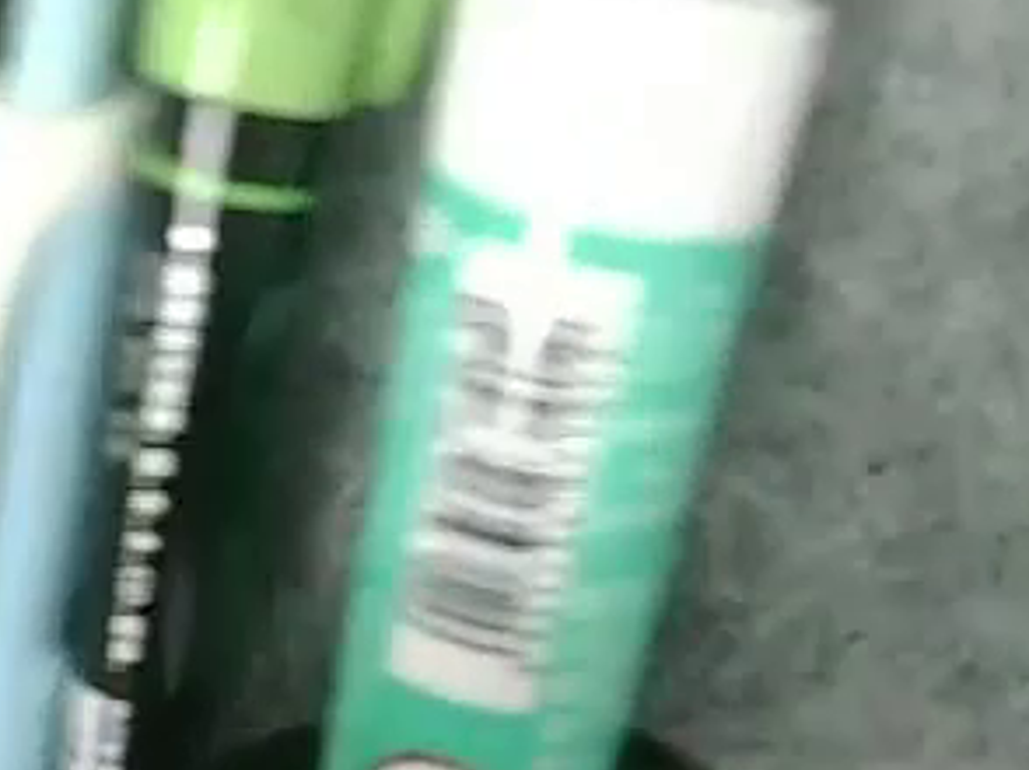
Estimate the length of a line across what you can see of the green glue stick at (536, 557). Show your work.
Actual span ≈ 2.0 cm
Endpoints: (364, 517), (671, 590)
Span in the image = √((671 - 364)² + (590 - 517)²) = 316 px
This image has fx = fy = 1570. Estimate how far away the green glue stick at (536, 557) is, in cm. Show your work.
Depth = focal length · actual span / span in the image = 1570 · 2.0 / 316 = 9.9 cm
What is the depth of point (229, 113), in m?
0.094
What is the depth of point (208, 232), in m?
0.096
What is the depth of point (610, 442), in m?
0.091
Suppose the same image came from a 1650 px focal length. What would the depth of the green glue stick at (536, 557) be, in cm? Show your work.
Depth = focal length · actual span / span in the image = 1650 · 2.0 / 316 = 10.4 cm
